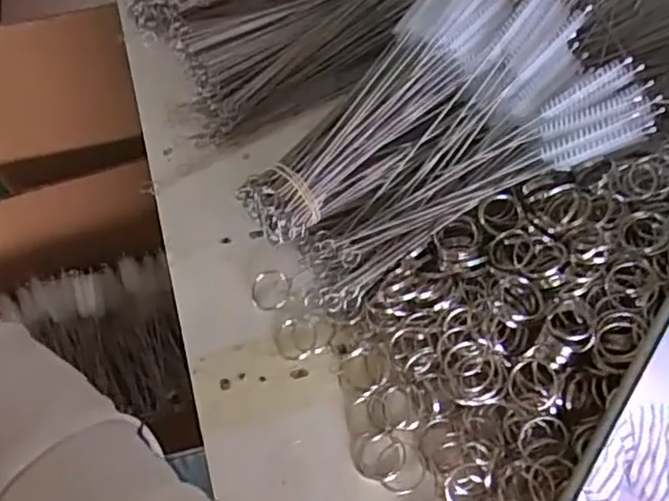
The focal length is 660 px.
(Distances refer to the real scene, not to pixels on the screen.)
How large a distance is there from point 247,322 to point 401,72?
17.5 centimetres

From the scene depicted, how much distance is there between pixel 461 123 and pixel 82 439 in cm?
26.7

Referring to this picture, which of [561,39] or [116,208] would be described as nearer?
[561,39]

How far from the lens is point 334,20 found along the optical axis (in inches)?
18.52

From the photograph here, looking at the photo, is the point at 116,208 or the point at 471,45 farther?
the point at 116,208

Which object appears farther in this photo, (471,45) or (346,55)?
(346,55)

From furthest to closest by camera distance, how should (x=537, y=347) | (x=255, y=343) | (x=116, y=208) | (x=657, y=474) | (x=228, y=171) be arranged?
(x=116, y=208)
(x=228, y=171)
(x=255, y=343)
(x=537, y=347)
(x=657, y=474)

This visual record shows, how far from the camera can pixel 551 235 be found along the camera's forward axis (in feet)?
1.162

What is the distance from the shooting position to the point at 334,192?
0.391 meters

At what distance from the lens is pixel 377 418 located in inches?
13.56

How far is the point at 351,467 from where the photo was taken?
33.6cm

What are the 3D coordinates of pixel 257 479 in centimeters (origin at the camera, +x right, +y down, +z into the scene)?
(-4.0, 11.8, 33.9)

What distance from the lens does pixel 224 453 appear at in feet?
1.136

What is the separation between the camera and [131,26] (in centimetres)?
49.5

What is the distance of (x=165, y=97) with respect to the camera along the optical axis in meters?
0.462

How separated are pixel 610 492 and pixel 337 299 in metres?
0.167

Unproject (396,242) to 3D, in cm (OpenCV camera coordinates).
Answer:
(3.5, -0.5, 37.6)

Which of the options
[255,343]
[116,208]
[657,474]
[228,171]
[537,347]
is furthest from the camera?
[116,208]

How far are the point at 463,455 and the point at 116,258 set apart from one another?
0.650 meters

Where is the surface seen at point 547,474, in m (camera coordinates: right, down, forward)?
(0.103, 0.108, 0.318)

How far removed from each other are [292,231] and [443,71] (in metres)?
0.133

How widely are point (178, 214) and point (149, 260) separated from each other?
0.518 m

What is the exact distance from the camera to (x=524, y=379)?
13.01 inches
